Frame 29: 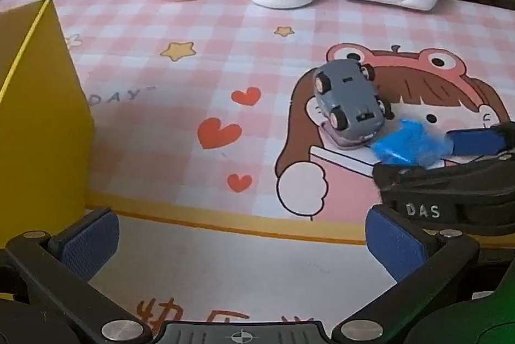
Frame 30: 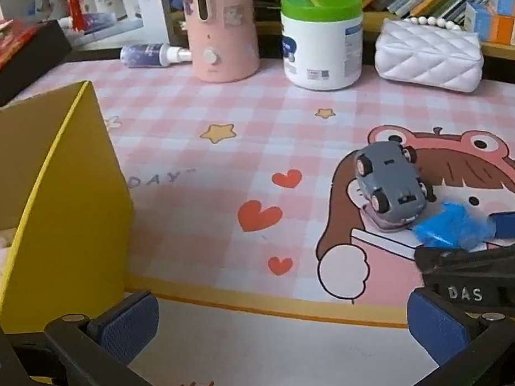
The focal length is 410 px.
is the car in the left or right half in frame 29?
Right
